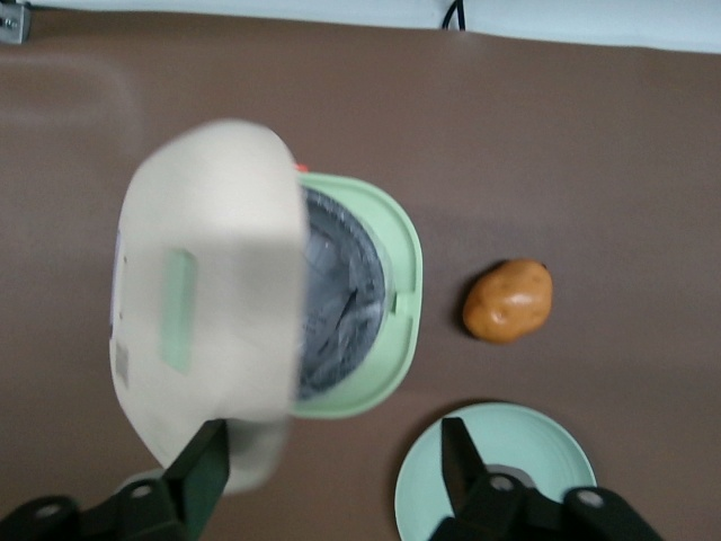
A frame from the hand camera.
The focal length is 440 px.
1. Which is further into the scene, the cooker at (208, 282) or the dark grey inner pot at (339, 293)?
the dark grey inner pot
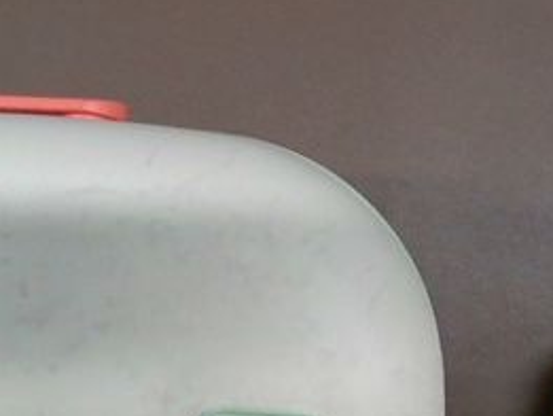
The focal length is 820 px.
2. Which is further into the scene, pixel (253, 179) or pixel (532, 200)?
pixel (532, 200)
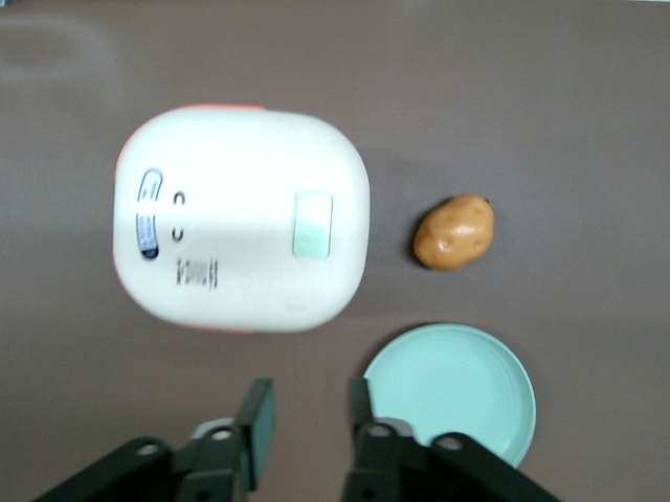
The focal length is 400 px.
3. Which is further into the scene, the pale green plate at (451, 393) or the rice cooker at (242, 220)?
the pale green plate
